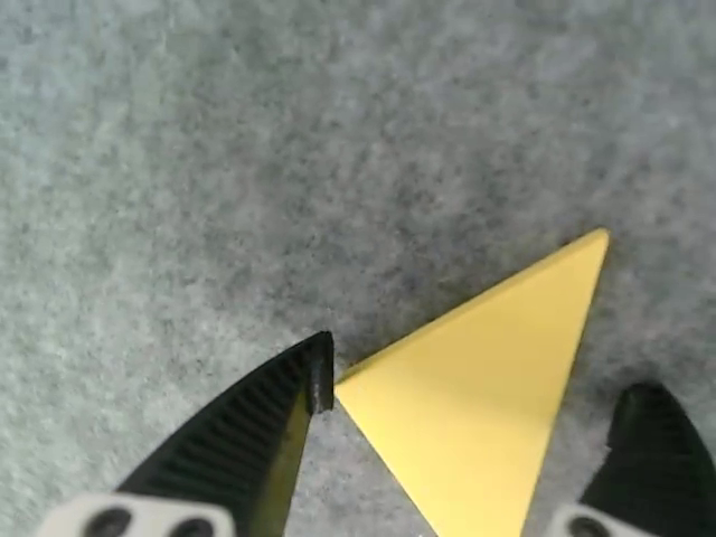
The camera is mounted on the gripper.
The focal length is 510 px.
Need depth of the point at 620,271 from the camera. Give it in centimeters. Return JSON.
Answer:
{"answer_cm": 10.2}
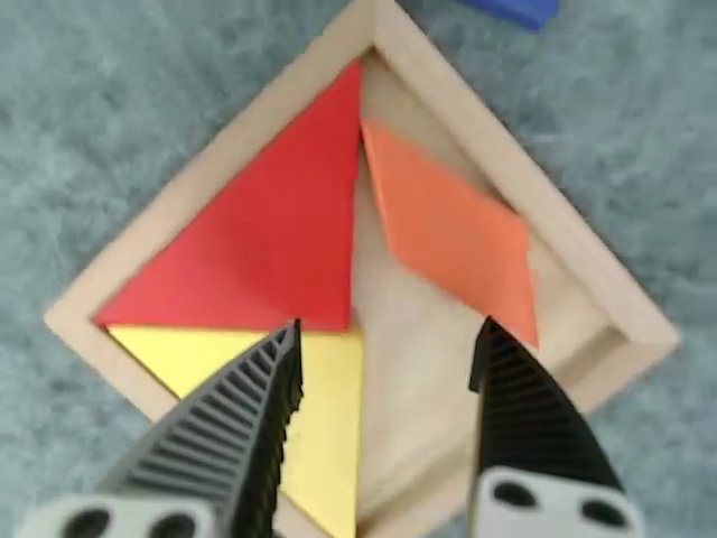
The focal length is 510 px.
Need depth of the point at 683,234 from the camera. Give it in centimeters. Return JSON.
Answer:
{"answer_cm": 12.6}
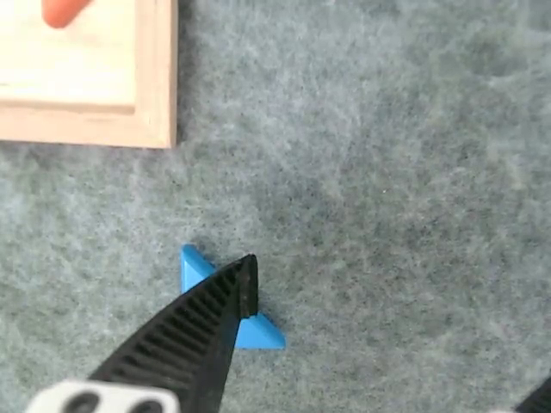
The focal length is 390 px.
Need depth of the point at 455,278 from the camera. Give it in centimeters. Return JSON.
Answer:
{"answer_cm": 14.5}
